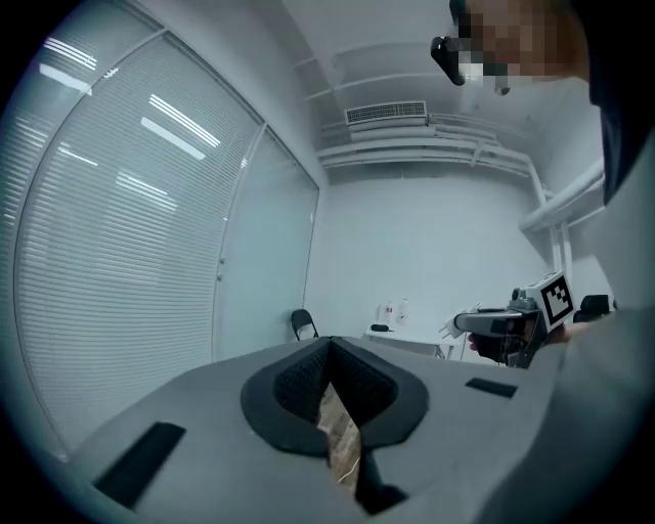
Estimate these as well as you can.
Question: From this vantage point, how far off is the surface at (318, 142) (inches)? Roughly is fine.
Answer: Around 74 in.

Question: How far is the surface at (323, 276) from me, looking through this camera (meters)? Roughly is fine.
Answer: Around 2.00 m.

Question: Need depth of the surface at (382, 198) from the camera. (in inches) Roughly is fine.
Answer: Around 77 in.

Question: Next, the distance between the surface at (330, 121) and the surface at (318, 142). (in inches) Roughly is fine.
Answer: Around 19 in.

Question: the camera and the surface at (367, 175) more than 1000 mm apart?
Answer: Yep.

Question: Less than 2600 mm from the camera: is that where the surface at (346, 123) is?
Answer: Yep.

